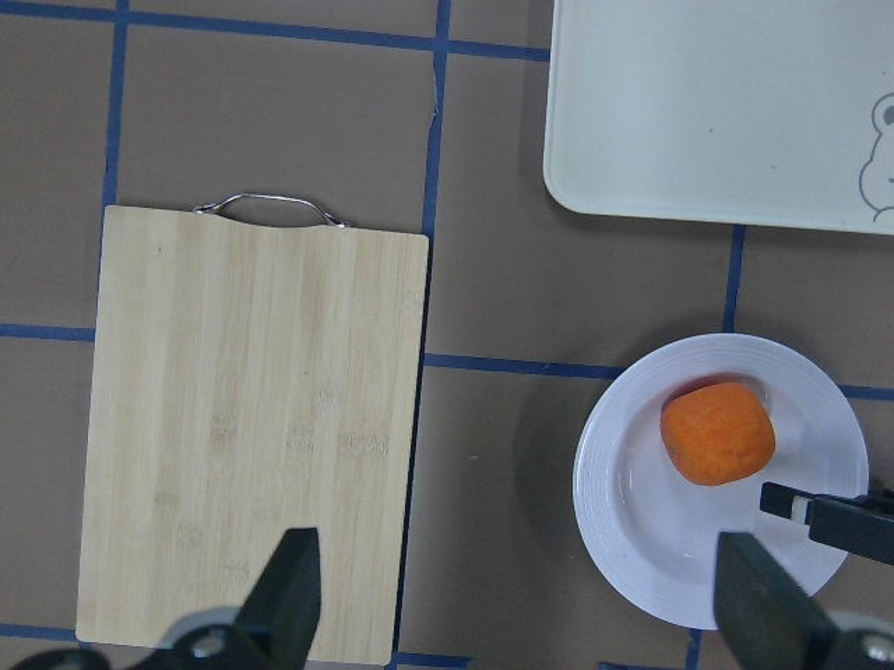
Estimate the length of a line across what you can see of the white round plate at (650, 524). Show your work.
True span: about 22.3 cm
Edge pixels: (580, 526), (858, 427)
Span in pixels = sqrt((858 - 580)^2 + (526 - 427)^2) = 295 px
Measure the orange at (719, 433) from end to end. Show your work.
True span: about 7.4 cm
Edge pixels: (668, 450), (768, 417)
Span in pixels = sqrt((768 - 668)^2 + (450 - 417)^2) = 105 px
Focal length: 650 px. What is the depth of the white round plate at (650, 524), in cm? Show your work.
Distance from the camera = focal length * true span / span in pixels = 650 * 22.3 / 295 = 49.1 cm
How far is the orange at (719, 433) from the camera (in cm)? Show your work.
Distance from the camera = focal length * true span / span in pixels = 650 * 7.4 / 105 = 45.8 cm
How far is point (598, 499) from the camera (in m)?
0.490
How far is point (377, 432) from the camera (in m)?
0.507
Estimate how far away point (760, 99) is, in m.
0.501
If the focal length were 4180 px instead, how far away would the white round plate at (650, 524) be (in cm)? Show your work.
Distance from the camera = focal length * true span / span in pixels = 4180 * 22.3 / 295 = 316.0 cm
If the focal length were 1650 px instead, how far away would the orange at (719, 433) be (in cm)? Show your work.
Distance from the camera = focal length * true span / span in pixels = 1650 * 7.4 / 105 = 116.3 cm
